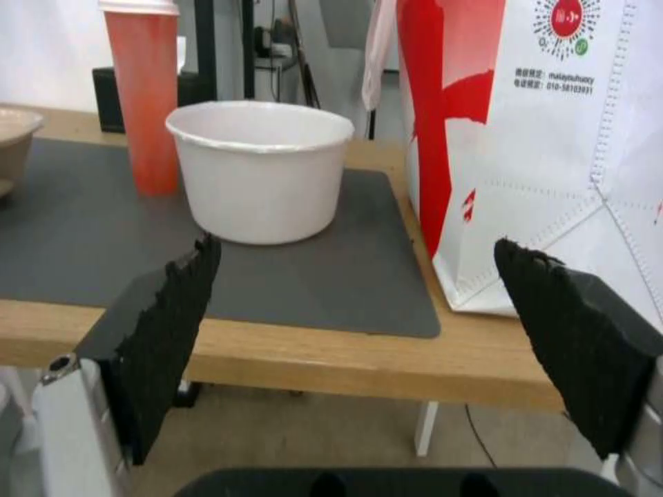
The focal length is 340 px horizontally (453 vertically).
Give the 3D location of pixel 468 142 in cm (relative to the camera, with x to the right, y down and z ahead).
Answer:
(11.4, -6.7, 27.9)

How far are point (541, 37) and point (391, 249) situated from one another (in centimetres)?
21.6

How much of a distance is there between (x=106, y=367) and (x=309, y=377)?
0.679 feet

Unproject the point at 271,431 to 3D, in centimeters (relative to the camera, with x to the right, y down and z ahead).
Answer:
(-21.0, 47.4, 115.0)

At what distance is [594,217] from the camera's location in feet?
0.897

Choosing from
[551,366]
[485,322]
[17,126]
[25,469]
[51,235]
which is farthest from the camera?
[17,126]

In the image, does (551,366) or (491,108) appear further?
(491,108)

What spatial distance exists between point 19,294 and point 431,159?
38.0 cm

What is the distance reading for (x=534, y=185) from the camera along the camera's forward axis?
0.892 ft

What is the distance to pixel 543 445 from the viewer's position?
1.220m

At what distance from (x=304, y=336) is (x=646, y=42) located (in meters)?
0.310

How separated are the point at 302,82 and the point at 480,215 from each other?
2614 millimetres

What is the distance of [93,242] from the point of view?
36.2cm

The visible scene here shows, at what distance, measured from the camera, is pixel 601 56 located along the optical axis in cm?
25.0

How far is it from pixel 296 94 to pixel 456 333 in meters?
2.702

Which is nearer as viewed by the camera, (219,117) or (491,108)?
(491,108)

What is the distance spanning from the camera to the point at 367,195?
1.775 feet

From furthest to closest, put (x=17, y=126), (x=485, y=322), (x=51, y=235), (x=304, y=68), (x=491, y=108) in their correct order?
1. (x=304, y=68)
2. (x=17, y=126)
3. (x=51, y=235)
4. (x=485, y=322)
5. (x=491, y=108)

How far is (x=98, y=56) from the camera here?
2.684 feet

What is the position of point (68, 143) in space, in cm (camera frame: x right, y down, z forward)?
(-49.3, -14.8, 61.8)

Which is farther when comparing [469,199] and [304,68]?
[304,68]

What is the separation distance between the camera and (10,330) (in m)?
0.256

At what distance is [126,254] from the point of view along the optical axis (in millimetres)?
351
